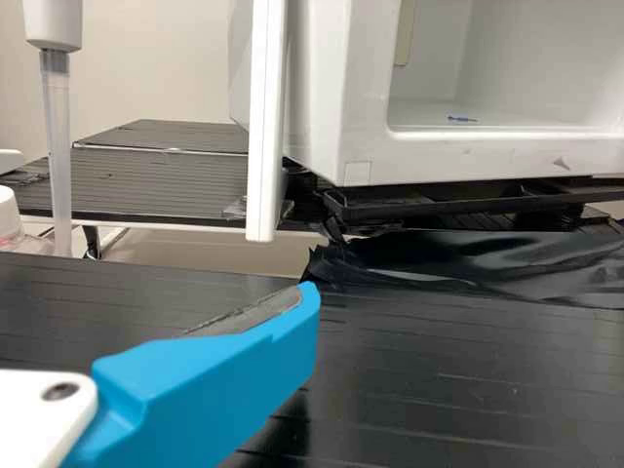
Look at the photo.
(1) From the camera's point of view, is the spot at pixel (62, 193) more than 200 millimetres away?
Solution: yes
(2) In terms of depth, which comes first from the camera: the spot at pixel (591, 113) or the spot at pixel (58, 32)?
Solution: spot at pixel (58, 32)
(3) Along the viewing direction, how far away is the spot at pixel (500, 91)? [millimeters] Digits only.
Solution: 505
(4) Is the spot at pixel (264, 61) less than 430 millimetres out from the lens?
Solution: yes
(5) What's the distance to the spot at pixel (478, 102) from the camera position? [millimeters] Digits only.
Solution: 541
(6) Please report the distance between the lens and the spot at pixel (52, 125). [millimeters] Digits only.
Solution: 287
